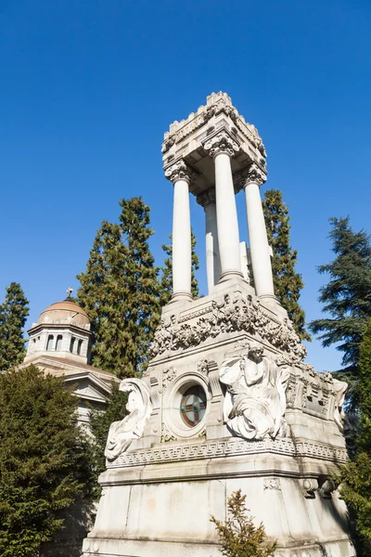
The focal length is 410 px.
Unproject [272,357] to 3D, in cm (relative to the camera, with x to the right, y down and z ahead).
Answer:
(224, 205, 1055)

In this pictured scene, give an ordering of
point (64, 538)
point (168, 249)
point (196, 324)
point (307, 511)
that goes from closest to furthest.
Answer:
point (307, 511), point (196, 324), point (64, 538), point (168, 249)

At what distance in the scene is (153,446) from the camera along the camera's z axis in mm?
10438

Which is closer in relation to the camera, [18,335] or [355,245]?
[355,245]

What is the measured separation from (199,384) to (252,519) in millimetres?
3558

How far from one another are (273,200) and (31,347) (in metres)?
23.2

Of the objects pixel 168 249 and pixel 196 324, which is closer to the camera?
pixel 196 324

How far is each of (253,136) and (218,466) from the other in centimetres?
1258

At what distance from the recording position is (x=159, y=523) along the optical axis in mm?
9039

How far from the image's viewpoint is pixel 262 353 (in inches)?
395

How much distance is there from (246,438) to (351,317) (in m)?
15.1

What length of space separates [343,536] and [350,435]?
3.47 metres

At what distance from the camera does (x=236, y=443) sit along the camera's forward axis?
8.48 m

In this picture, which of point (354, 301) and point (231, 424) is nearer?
point (231, 424)

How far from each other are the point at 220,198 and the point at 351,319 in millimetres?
11301

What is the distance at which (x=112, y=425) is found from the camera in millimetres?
11883

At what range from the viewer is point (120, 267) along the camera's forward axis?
32719 mm

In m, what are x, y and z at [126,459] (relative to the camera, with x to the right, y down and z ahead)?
(-1.54, 4.73, 10.66)

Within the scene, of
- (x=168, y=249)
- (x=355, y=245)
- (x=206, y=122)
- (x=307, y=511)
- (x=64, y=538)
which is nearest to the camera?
(x=307, y=511)

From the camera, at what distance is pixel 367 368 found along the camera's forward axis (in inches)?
366

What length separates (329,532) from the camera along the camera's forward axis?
865cm

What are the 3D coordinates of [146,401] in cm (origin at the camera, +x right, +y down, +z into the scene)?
(-110, 343, 1141)

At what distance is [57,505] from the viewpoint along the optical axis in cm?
1573
